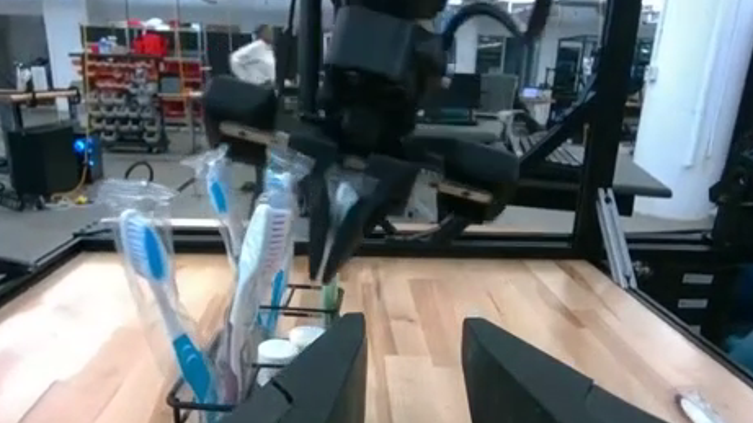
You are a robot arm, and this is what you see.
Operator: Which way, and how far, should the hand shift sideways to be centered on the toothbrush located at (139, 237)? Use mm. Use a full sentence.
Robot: For the fingers to line up with the toothbrush located at (139, 237), the hand should shift 106 mm left.
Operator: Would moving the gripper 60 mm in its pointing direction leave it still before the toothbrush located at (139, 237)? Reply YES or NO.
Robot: YES.
